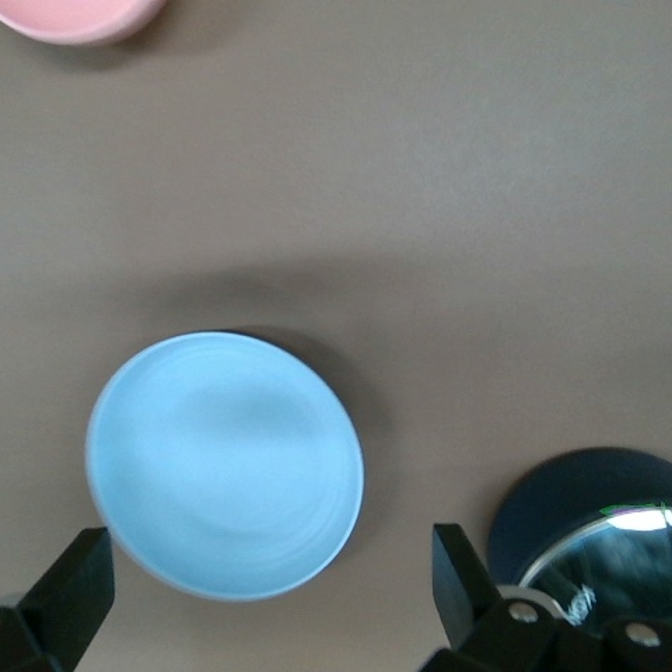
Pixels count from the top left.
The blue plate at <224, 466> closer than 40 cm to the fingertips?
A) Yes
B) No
A)

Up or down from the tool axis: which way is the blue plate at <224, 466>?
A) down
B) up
A)

